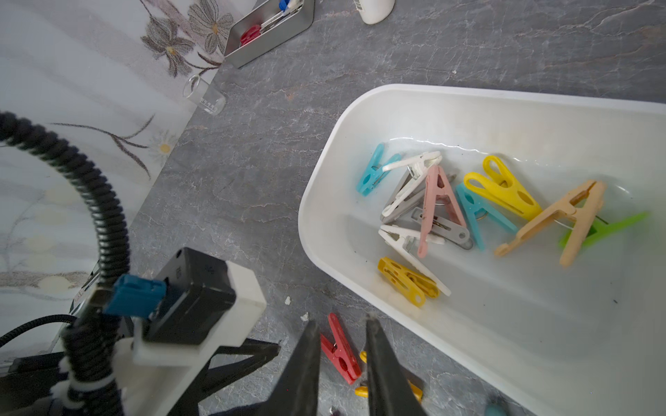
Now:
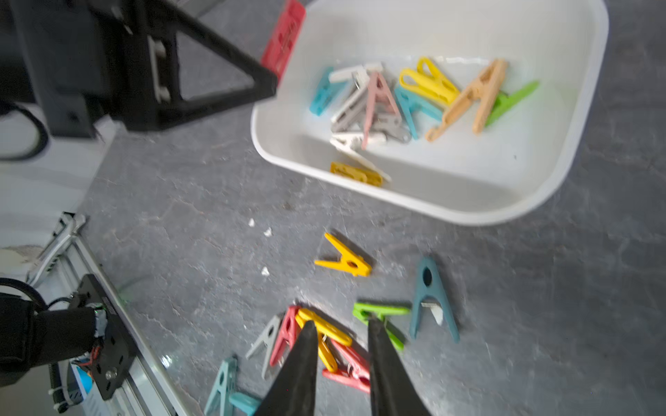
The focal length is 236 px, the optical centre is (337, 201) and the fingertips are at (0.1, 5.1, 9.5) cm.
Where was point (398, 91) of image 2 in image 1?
[461, 191]
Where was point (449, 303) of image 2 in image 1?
out of view
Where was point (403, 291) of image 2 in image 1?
out of view
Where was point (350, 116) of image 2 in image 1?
[403, 207]
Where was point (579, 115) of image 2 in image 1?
out of view
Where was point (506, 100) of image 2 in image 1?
[604, 226]
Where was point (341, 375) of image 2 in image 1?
out of view
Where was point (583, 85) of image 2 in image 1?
out of view
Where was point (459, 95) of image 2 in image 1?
[540, 213]
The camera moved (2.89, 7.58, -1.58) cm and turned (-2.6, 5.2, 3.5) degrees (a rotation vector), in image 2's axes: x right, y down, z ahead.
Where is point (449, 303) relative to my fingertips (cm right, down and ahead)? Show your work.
Match in image 1: out of view, so can't triangulate
Depth ≈ 18.6 cm
Right of the camera ≈ 8.9 cm
Down from the camera ≈ 7.6 cm
From the fingertips = (right, down, depth) - fingertips = (8.9, 7.6, 18.6) - (0.1, 5.1, 9.5) = (8.8, 2.5, 9.1) cm
Would the fingertips close on that exact spot? no
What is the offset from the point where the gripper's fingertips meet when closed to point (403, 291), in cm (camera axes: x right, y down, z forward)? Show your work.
Match in image 1: out of view, so can't triangulate
Depth ≈ 20.2 cm
Right of the camera ≈ 5.7 cm
Down from the camera ≈ 7.2 cm
From the fingertips = (right, down, depth) - fingertips = (5.7, 7.2, 20.2) - (0.1, 5.1, 9.5) = (5.6, 2.1, 10.7) cm
Would the fingertips close on that exact spot? no
